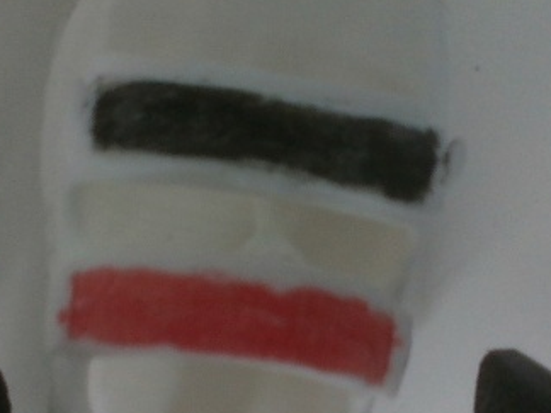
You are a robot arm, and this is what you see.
> The spot at pixel x=545, y=147 nearer to the lens than the spot at pixel x=335, y=265?
nope
> The spot at pixel x=201, y=147 — depth, in cm? Reply in plain English.
The distance from the camera to the spot at pixel x=201, y=147 is 8.4 centimetres.
> Compare the depth of the spot at pixel x=221, y=96 and the spot at pixel x=543, y=34. Which is farther? Reply in plain English.
Between the spot at pixel x=221, y=96 and the spot at pixel x=543, y=34, the one lying at greater depth is the spot at pixel x=543, y=34.
> Please tell me the depth of the spot at pixel x=147, y=289 as seen from the camera. (Unit: cm) Reply in plain English.
The z-distance from the camera to the spot at pixel x=147, y=289 is 8.3 centimetres.
